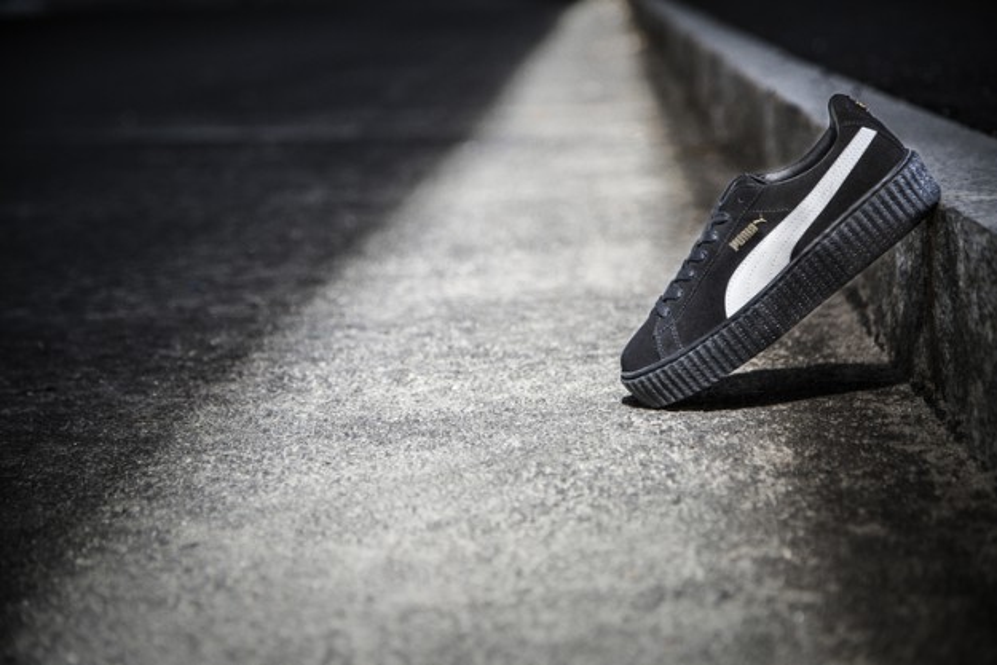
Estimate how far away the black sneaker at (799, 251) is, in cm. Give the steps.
Opposite edges: (620, 378), (899, 139)
True size across the view ≈ 28.2 cm
Size in the image = √((899 - 620)² + (378 - 139)²) = 367 px
Focal length ≈ 3650 px
Depth = focal length · true size / size in the image = 3650 · 28.2 / 367 = 280.5 cm
